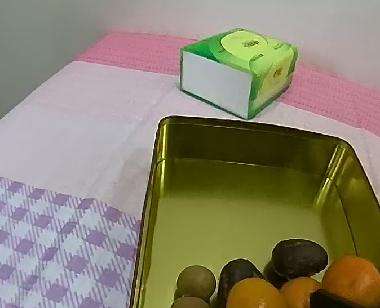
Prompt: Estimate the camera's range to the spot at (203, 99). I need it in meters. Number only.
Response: 0.415

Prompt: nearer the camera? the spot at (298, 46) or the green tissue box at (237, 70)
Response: green tissue box at (237, 70)

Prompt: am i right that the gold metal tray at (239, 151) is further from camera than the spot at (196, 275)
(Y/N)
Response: Y

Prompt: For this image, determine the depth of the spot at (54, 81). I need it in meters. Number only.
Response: 0.441

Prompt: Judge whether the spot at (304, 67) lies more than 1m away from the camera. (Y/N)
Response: N

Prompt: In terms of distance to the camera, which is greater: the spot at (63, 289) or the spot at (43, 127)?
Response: spot at (43, 127)

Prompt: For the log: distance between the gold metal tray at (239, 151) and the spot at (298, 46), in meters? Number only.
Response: 0.305

